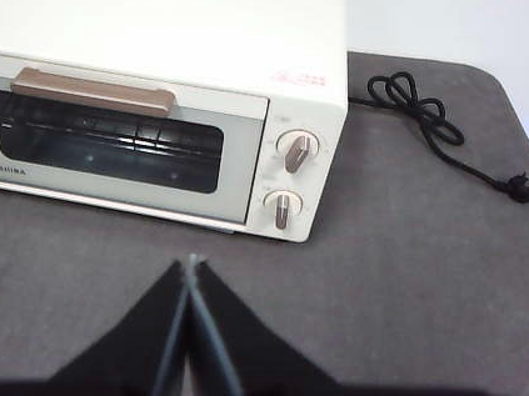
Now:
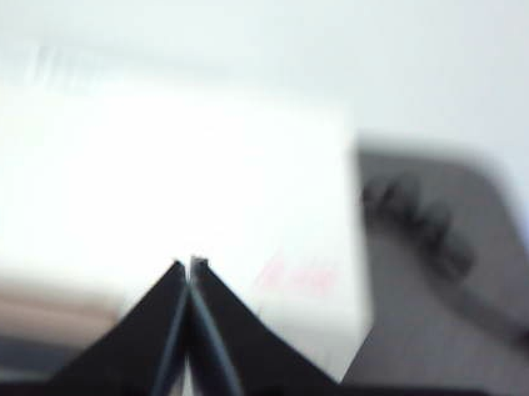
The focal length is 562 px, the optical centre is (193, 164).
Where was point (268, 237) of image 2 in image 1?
[275, 59]
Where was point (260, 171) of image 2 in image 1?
[270, 24]
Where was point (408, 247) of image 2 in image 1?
[406, 127]
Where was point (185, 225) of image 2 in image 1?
[216, 53]
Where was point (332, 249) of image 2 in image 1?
[320, 65]
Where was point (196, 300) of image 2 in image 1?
on the gripper
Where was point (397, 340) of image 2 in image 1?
[392, 187]
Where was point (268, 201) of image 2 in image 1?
[275, 40]
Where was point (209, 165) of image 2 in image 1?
[233, 21]
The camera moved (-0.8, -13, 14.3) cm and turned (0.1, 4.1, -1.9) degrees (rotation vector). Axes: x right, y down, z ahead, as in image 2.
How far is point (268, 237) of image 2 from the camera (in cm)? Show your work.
Match in image 1: (275, 59)
Lens distortion: small
Without the rotation = (275, 59) rotated by (-0.1, -4.1, 1.9) degrees = (238, 63)
Shift in y = 63 - 237 = -174 px
Pixels from centre = 63 - 164 = -101 px
Depth = (focal length * move down - pixels from centre * move ahead) / shift = (562 * (-13) - (-101) * 14.3) / (-174) = (-7306 - (-1444.3)) / (-174) = -5861.7 / (-174) = 33.7 cm
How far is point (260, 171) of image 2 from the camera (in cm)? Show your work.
Match in image 1: (270, 24)
Lens distortion: small
Without the rotation = (270, 24) rotated by (-0.1, -4.1, 1.9) degrees = (234, 28)
Shift in y = 28 - 171 = -143 px
Pixels from centre = 28 - 164 = -136 px
Depth = (focal length * move down - pixels from centre * move ahead) / shift = (562 * (-13) - (-136) * 14.3) / (-143) = (-7306 - (-1944.8)) / (-143) = -5361.2 / (-143) = 37.5 cm
